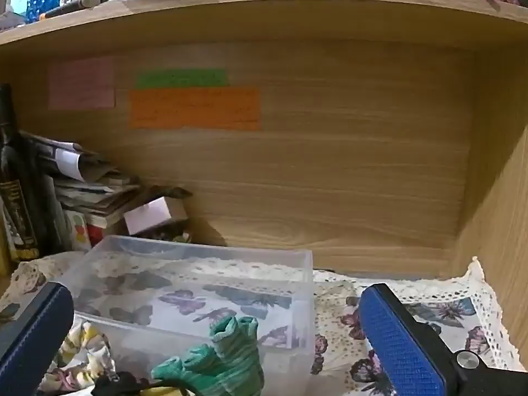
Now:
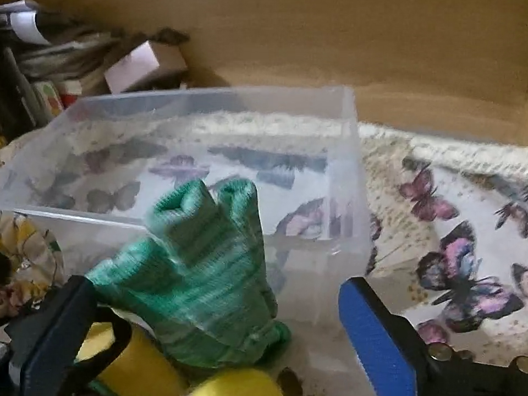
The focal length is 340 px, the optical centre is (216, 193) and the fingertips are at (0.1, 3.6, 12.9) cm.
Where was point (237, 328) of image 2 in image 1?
[245, 391]
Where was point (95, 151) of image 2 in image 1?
[114, 277]
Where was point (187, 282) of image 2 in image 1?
[225, 366]
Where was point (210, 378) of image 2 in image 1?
out of view
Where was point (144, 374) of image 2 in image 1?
out of view
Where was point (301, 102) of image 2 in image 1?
[275, 257]
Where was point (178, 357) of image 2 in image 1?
out of view
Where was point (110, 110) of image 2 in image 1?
[127, 245]
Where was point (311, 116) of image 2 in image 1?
[281, 265]
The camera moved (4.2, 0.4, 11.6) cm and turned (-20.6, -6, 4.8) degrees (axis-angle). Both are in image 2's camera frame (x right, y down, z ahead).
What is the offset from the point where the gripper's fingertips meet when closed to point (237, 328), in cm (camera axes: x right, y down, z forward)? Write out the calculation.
In image 1: (245, 391)
Lens distortion: too large to triangulate
Depth ≈ 11.4 cm
Right of the camera ≈ 0.7 cm
Down from the camera ≈ 4.8 cm
From the fingertips = (right, down, depth) - fingertips = (0.7, 4.8, 11.4) - (0.1, 3.6, 12.9) = (0.6, 1.2, -1.5) cm
Between the fingers? yes
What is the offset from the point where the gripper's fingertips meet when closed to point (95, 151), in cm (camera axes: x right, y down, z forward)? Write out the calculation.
In image 1: (114, 277)
Lens distortion: small
Corrected for the turn = (114, 277) rotated by (20.6, 6, -4.8) degrees = (156, 159)
Parallax in x = 156 - 95 = 61 px
Pixels from centre = 156 - 216 = -60 px
Depth = (focal length * move right - pixels from centre * move ahead) / parallax = (340 * 4.2 - (-60) * 11.6) / 61 = (1428 - (-696)) / 61 = 2124 / 61 = 34.8 cm
Right of the camera ≈ -13.1 cm
Down from the camera ≈ -4.5 cm
From the fingertips = (right, down, depth) - fingertips = (-13.1, -4.5, 34.8) - (0.1, 3.6, 12.9) = (-13.2, -8.1, 21.9) cm
Between the fingers? no
